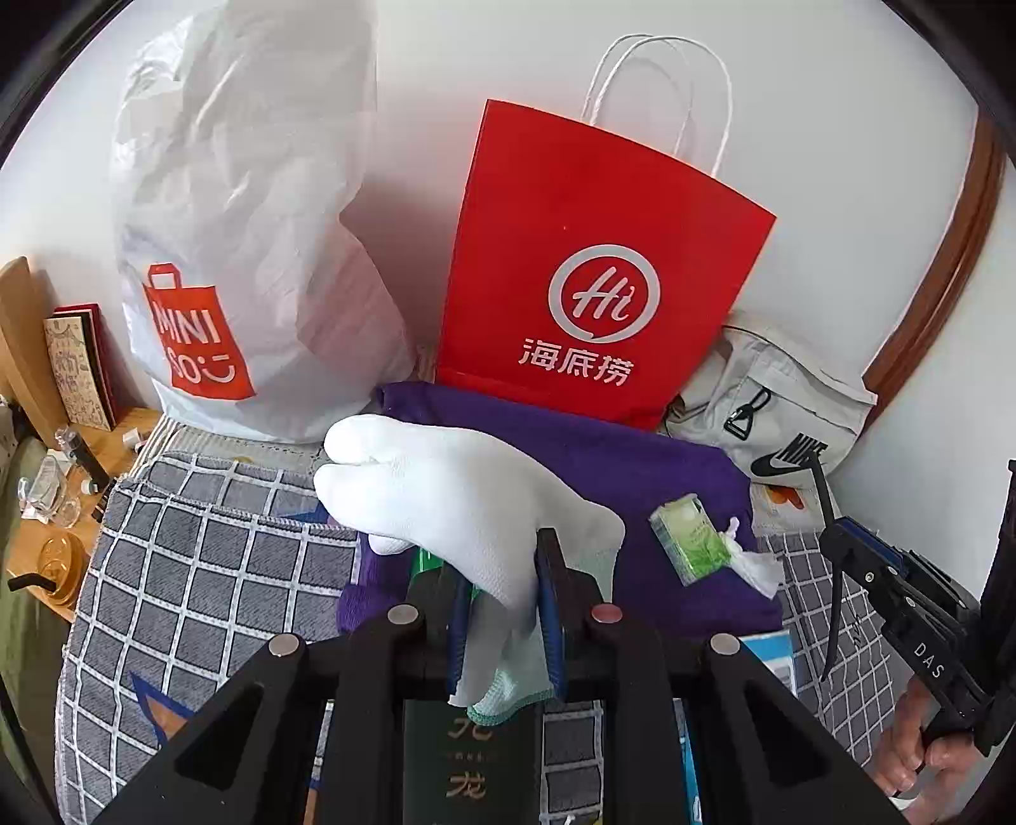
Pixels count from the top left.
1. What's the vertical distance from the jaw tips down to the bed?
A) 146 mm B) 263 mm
A)
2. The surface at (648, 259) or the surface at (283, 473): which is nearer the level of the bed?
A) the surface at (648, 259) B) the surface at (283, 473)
B)
